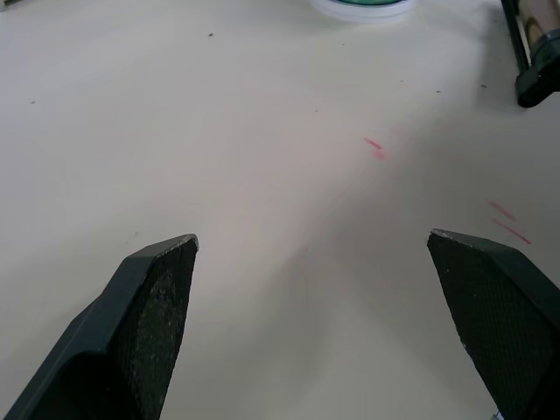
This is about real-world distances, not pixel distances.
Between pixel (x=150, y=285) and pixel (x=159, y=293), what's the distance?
0.005 m
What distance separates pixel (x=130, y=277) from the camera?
0.067 m
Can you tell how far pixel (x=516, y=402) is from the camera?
0.065 m
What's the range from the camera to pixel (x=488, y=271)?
0.074 m
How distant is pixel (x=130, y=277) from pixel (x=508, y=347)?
0.075 m
